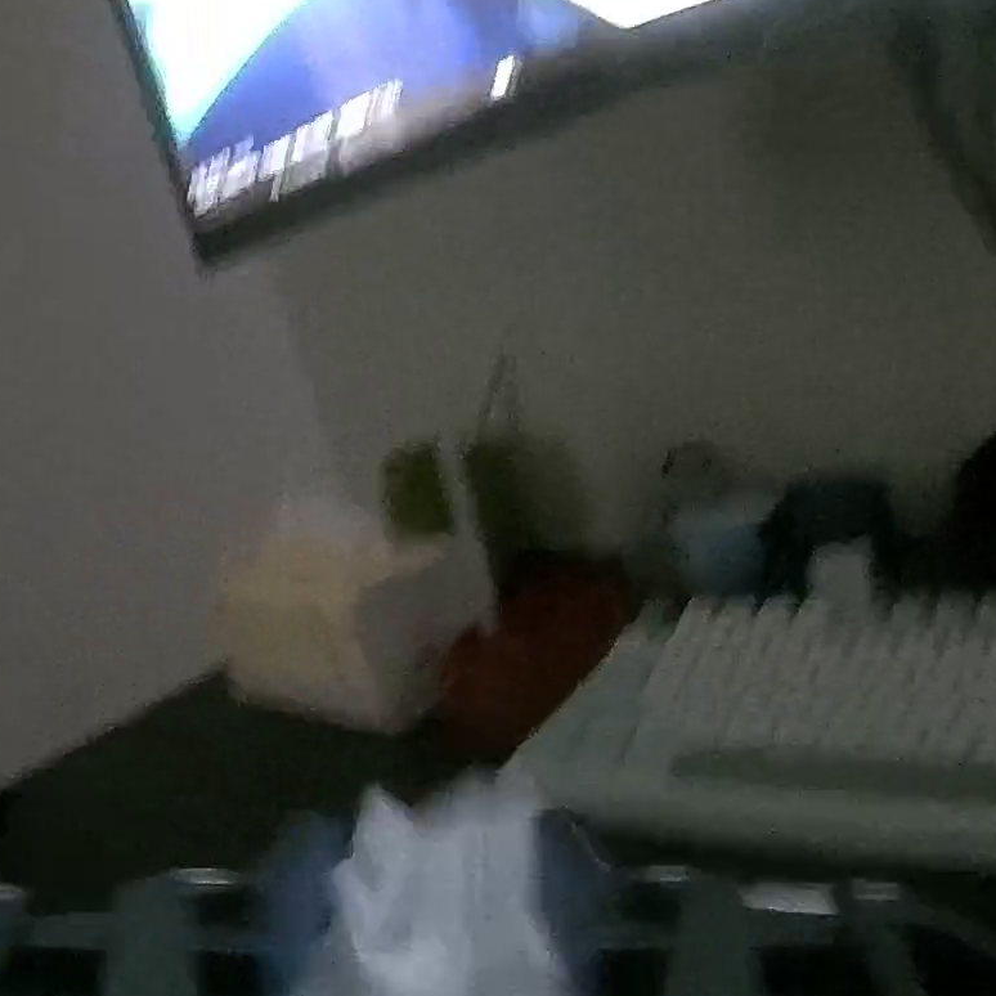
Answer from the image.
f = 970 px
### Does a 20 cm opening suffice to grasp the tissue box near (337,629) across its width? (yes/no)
yes

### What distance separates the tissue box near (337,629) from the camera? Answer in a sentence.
The tissue box near (337,629) is at a depth of 47.6 cm.

